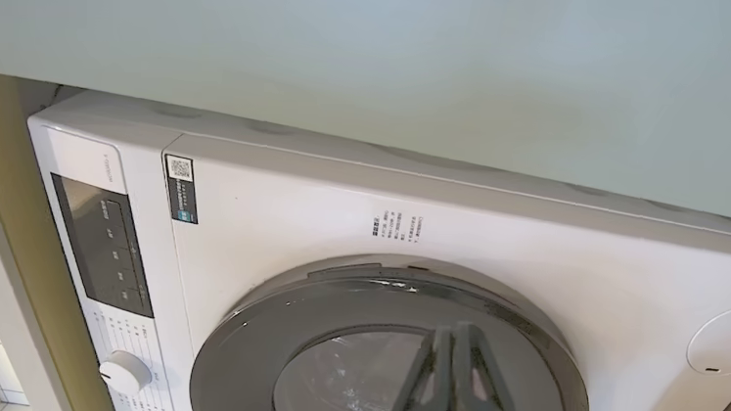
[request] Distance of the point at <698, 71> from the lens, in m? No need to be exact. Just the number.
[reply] 0.37
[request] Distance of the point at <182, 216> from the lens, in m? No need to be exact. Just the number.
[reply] 0.49
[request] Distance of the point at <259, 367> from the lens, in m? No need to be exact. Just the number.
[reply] 0.57
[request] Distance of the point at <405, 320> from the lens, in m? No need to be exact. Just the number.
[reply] 0.50
